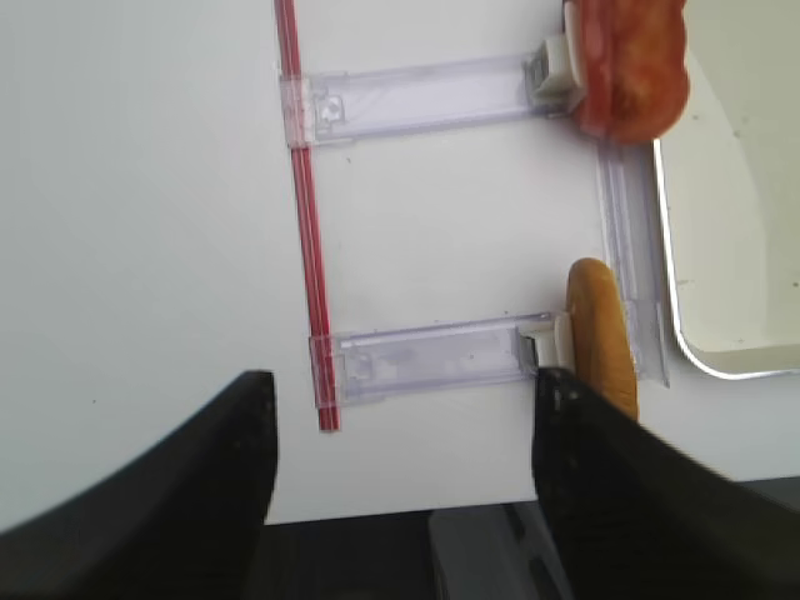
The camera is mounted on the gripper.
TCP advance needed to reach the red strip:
7.3 inches.
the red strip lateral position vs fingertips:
Left by 1.6 inches.
